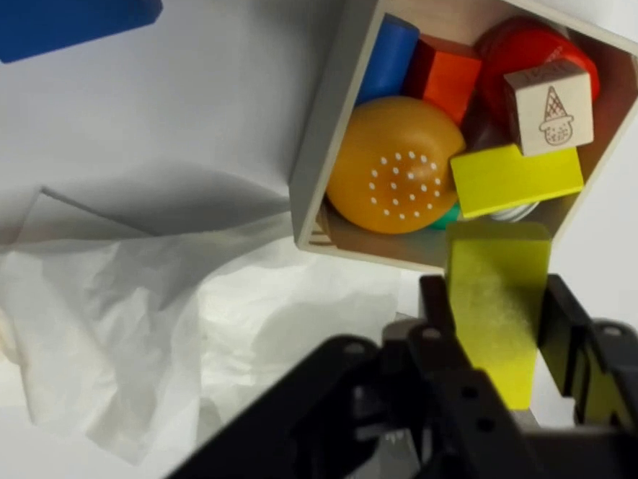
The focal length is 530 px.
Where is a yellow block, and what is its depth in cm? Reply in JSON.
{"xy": [504, 179], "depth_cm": 25.0}
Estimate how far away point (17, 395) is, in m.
0.327
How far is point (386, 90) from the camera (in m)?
0.251
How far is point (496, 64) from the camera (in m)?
0.248
